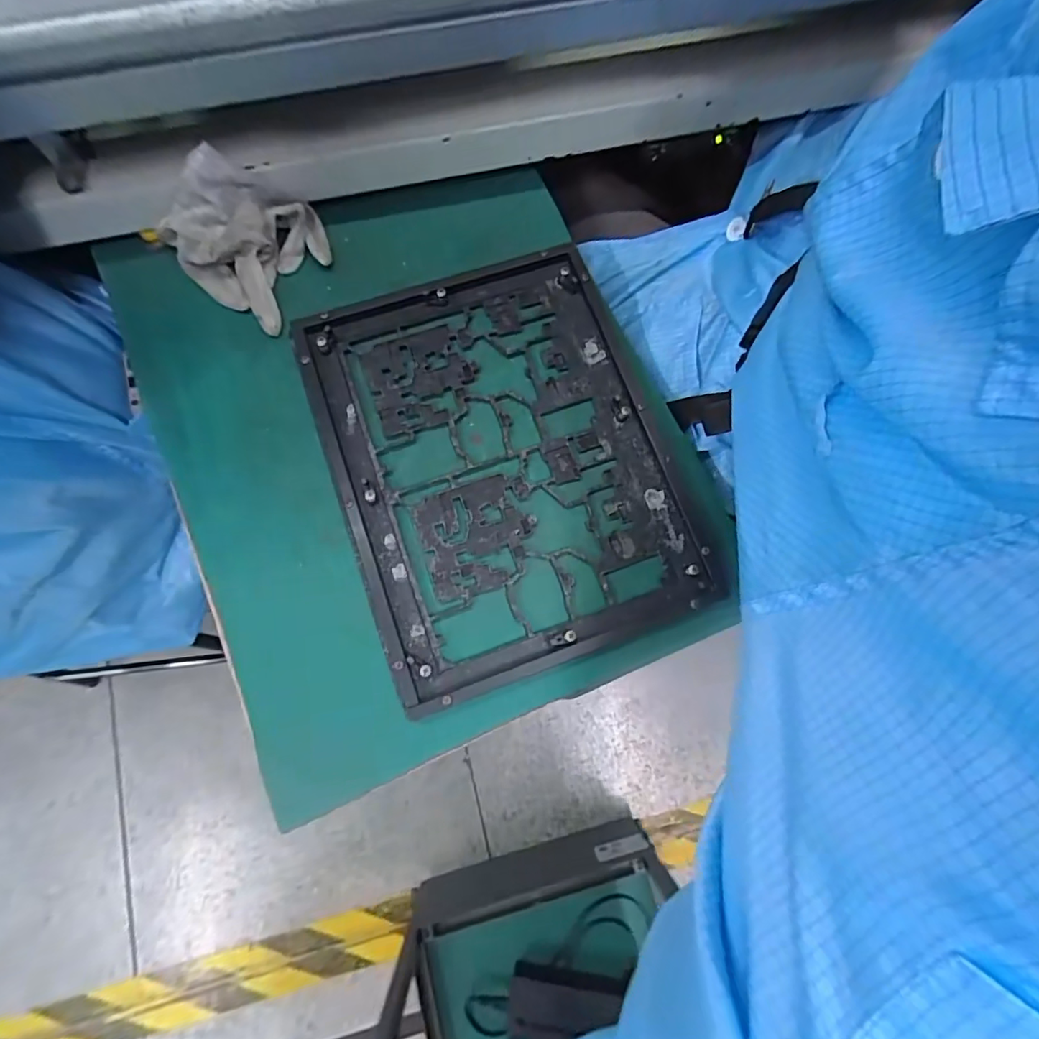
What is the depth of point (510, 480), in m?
0.40
